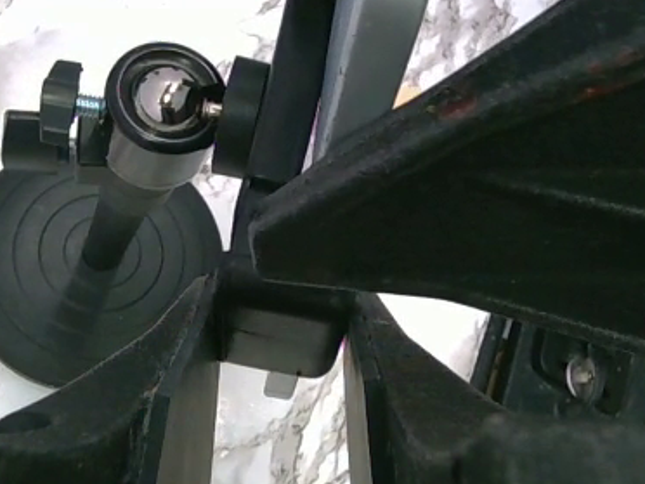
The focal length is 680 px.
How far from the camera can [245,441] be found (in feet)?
1.05

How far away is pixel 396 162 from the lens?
0.08 metres

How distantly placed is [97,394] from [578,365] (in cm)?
38.8

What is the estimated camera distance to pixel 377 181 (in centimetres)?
8.1

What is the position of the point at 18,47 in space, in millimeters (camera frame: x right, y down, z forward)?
(-145, -92, 317)

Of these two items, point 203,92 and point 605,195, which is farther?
point 203,92

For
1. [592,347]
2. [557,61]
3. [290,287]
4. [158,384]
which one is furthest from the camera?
[592,347]

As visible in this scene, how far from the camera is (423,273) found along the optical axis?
0.09 metres

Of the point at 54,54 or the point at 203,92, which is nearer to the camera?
the point at 203,92

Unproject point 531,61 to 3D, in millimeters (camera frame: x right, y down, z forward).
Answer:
(21, -19, 69)

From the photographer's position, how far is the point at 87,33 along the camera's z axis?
0.34 metres

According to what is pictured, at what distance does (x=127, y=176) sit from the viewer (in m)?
0.15

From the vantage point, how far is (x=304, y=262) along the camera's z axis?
9.6cm

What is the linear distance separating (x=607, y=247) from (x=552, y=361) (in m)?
0.35

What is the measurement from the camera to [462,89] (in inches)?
2.96

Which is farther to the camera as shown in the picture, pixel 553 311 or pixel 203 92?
pixel 203 92

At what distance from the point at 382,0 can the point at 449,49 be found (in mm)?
399

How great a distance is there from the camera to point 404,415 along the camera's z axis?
0.252 ft

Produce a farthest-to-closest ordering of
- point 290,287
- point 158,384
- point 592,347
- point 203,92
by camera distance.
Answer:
point 592,347
point 203,92
point 290,287
point 158,384

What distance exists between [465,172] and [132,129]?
0.288 feet

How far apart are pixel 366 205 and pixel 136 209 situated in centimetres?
12.1

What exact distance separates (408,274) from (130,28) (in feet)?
0.98

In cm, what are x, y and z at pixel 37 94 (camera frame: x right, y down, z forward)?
(-13.5, -6.9, 31.5)
